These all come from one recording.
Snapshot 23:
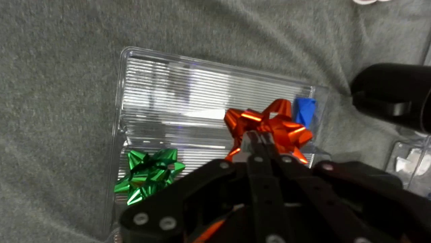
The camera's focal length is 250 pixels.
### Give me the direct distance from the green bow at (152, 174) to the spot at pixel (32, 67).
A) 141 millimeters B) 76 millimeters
A

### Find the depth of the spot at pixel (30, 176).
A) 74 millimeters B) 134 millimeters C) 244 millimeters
C

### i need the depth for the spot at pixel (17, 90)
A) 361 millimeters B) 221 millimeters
B

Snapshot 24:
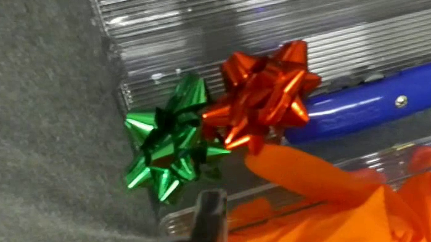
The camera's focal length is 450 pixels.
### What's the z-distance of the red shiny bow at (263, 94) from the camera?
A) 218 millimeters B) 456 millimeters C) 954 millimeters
A

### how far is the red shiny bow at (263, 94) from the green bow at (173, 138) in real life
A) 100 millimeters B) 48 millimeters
B

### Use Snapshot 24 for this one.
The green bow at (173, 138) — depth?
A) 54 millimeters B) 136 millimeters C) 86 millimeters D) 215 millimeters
D

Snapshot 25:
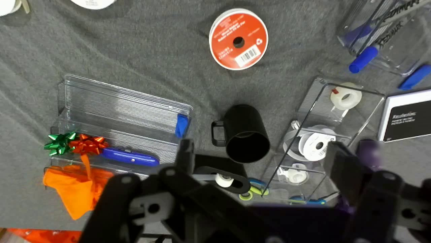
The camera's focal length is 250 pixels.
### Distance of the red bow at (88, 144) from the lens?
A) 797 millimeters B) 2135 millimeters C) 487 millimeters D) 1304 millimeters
C

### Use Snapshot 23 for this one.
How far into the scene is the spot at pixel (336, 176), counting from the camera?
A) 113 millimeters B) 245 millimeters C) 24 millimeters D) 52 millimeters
A

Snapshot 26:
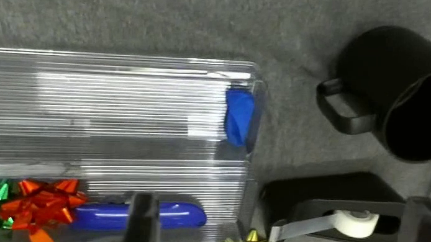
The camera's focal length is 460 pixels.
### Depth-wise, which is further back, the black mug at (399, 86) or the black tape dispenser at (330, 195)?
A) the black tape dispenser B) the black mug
A

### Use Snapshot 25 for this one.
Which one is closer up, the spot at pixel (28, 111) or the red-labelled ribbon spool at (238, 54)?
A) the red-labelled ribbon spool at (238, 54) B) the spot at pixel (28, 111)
A

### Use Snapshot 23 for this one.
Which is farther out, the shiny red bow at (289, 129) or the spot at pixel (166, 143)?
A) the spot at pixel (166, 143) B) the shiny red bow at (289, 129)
A

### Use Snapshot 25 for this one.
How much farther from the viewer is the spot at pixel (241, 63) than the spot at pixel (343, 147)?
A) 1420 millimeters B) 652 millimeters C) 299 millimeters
C

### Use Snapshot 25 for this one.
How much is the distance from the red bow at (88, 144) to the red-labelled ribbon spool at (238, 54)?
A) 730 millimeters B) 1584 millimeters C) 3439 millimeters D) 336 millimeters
D

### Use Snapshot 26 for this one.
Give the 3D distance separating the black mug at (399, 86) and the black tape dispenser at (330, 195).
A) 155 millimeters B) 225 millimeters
A

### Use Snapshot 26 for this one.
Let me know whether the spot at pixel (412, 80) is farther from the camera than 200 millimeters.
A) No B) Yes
B

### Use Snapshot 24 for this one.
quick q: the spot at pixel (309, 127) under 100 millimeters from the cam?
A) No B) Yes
A

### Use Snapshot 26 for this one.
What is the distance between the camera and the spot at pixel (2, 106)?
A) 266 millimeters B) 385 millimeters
B

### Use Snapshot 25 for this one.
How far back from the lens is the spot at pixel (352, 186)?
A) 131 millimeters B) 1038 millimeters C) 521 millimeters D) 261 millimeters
A

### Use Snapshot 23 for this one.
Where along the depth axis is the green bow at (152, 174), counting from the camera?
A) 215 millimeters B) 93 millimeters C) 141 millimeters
A

